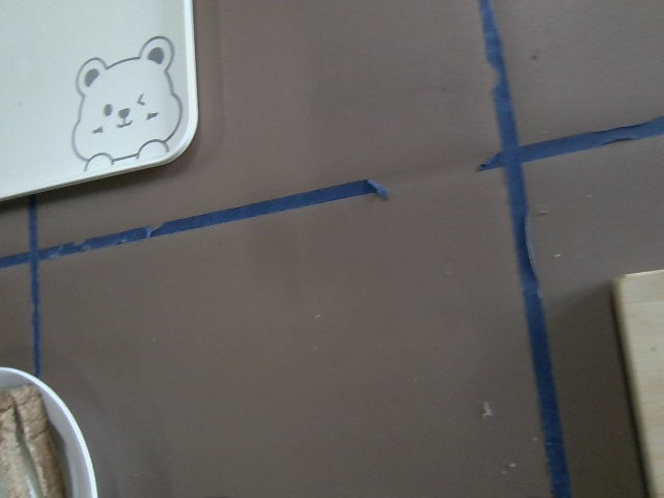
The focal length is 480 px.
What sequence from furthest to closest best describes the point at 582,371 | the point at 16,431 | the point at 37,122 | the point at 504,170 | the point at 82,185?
the point at 37,122
the point at 82,185
the point at 16,431
the point at 504,170
the point at 582,371

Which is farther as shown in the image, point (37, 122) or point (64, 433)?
point (37, 122)

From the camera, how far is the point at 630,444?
256 millimetres

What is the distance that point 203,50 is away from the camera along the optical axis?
1.253 feet

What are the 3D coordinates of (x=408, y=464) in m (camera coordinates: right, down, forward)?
(0.046, 0.134, 0.297)

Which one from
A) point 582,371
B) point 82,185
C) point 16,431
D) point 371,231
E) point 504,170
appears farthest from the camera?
point 82,185

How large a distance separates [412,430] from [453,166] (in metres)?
0.17

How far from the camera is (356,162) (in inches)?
12.90

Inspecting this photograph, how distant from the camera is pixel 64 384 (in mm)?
396

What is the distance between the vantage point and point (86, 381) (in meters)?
0.39

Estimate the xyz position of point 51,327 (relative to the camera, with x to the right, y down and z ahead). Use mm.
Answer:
(-240, 68, 408)

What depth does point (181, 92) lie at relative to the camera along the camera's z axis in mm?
382

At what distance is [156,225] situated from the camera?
381mm

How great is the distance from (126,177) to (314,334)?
0.21 meters

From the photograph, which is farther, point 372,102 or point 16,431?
point 16,431

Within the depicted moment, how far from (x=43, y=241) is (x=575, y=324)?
1.387 ft

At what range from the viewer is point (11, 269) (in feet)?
1.42

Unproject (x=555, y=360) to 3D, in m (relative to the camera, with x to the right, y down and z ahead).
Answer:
(0.127, 0.065, 0.274)

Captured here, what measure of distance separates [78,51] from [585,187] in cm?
42.9

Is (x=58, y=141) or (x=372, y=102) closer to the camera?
(x=372, y=102)

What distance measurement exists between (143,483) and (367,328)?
0.21m

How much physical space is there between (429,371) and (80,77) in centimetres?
38.6

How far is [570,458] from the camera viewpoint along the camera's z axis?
266 mm
